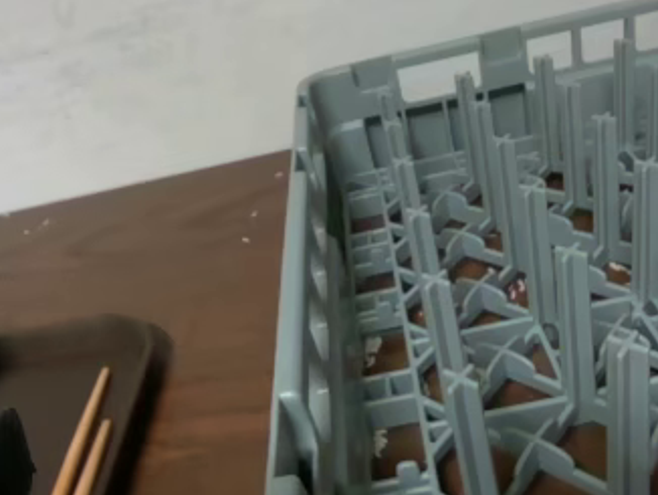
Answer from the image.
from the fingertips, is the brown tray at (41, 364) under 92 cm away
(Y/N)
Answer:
Y.
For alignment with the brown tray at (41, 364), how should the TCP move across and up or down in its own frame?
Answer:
Left: 20.4 cm, then down: 17.8 cm.
